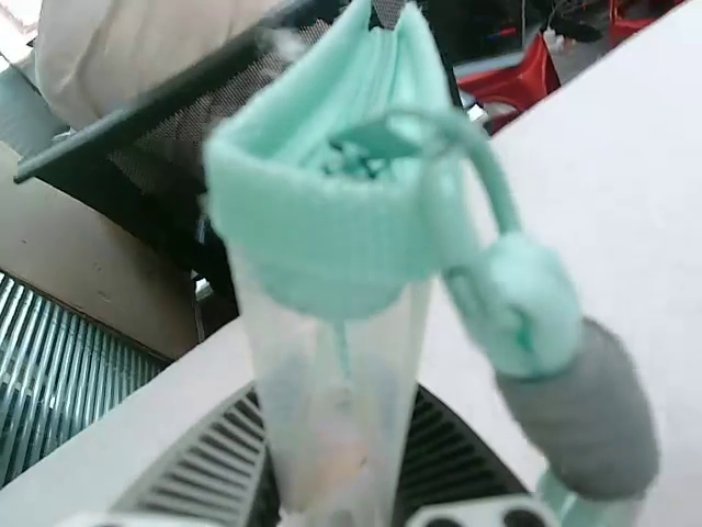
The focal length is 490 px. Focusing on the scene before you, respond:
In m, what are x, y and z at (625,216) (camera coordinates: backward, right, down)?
(-0.331, 0.182, -0.032)

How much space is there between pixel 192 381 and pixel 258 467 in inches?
14.50

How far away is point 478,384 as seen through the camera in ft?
1.01

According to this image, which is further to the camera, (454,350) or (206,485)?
(454,350)

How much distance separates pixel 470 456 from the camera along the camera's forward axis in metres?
0.12

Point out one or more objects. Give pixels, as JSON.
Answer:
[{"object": "looped strap", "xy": [488, 210]}, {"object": "teal zip band", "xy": [319, 235]}]

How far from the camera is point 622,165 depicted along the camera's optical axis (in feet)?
1.19

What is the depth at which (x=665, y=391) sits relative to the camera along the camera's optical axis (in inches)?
9.67

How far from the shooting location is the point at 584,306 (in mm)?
302

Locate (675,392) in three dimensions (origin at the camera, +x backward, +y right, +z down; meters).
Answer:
(-0.243, 0.158, 0.062)

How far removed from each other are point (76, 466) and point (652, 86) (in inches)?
24.18

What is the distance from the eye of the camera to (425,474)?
12.3 cm

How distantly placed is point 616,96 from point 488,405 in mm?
293

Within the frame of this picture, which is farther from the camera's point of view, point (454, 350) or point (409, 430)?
point (454, 350)

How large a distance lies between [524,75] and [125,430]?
4.152 feet

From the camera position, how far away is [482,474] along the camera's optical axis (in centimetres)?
11.8

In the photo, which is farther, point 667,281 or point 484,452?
point 667,281

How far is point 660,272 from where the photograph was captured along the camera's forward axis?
11.43 inches
